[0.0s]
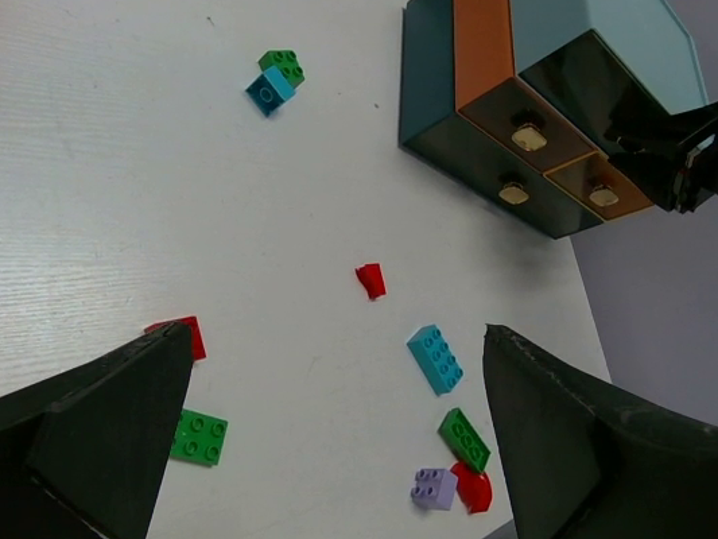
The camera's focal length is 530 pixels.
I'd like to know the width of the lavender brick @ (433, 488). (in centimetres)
4.1cm

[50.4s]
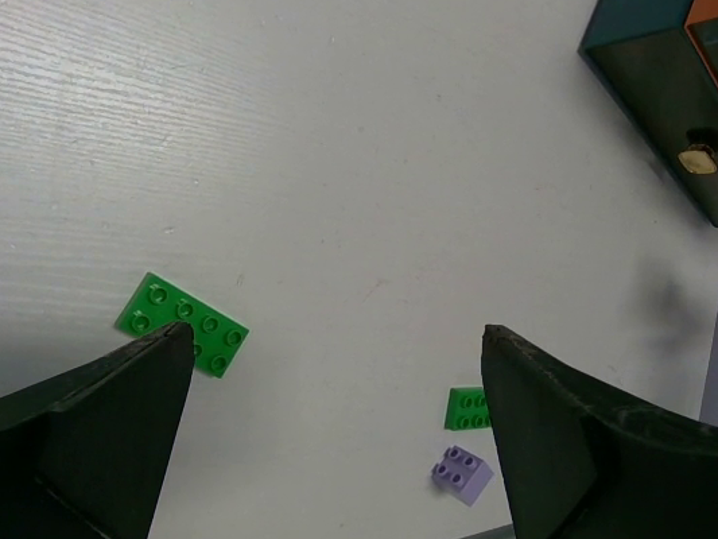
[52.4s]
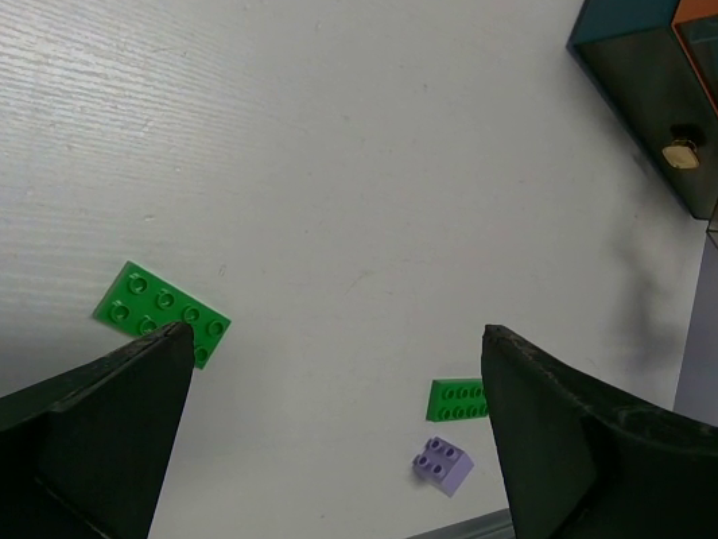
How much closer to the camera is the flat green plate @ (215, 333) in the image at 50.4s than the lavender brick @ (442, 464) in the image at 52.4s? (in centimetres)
11.2cm

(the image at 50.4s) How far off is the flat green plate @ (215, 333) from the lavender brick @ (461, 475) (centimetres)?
22.1cm

